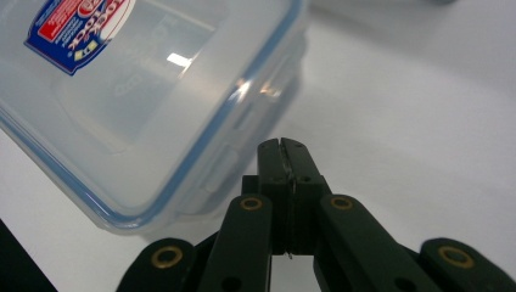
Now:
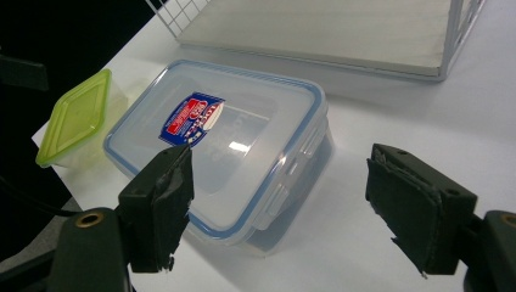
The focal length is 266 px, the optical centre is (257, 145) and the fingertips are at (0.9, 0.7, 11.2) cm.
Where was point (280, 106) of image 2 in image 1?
[233, 9]
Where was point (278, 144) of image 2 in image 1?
[226, 76]
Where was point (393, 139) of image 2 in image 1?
[378, 78]
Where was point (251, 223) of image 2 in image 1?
[176, 206]
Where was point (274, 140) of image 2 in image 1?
[220, 69]
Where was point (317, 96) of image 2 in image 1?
[294, 1]
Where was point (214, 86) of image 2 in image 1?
out of view
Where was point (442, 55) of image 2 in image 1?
out of view
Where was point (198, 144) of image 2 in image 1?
[92, 63]
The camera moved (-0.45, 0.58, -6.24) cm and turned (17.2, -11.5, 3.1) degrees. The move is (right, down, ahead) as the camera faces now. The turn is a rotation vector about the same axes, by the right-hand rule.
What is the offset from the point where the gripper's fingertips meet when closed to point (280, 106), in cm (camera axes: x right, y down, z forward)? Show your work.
Same point in image 1: (233, 9)
Lens distortion: small
Without the rotation = (233, 9) rotated by (-17.2, 11.5, -3.1) degrees = (282, 99)
Disparity in y = 99 - 106 = -7 px, too small to triangulate
Depth ≈ 18.2 cm
Right of the camera = (x - centre x) · depth / focal length = (280 - 257) · 18.2 / 266 = 1.6 cm
Down from the camera = (y - centre y) · depth / focal length = (106 - 145) · 18.2 / 266 = -2.7 cm
Offset = (right, down, depth) - fingertips = (1.6, -2.7, 18.2) - (0.9, 0.7, 11.2) = (0.7, -3.4, 7.0) cm
Would the fingertips close on that exact spot? no
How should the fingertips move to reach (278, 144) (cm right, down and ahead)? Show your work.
Same point in image 1: (226, 76)
Lens distortion: small
Without the rotation = (226, 76) rotated by (-17.2, 11.5, -3.1) degrees = (279, 158)
Disparity in y = 158 - 144 = 14 px
Pixels from centre = 158 - 145 = 13 px
Depth = (focal length · move down - pixels from centre · move ahead) / disparity = (266 · 0.58 - 13 · (-6.24)) / 14 = (154.28 - (-81.12)) / 14 = 235.4 / 14 = 16.8 cm
Right of the camera = (x - centre x) · depth / focal length = (278 - 257) · 16.8 / 266 = 1.3 cm
Down from the camera = (y - centre y) · depth / focal length = (144 - 145) · 16.8 / 266 = -0.1 cm
Offset = (right, down, depth) - fingertips = (1.3, -0.1, 16.8) - (0.9, 0.7, 11.2) = (0.4, -0.8, 5.6) cm
Would the fingertips close on that exact spot? no
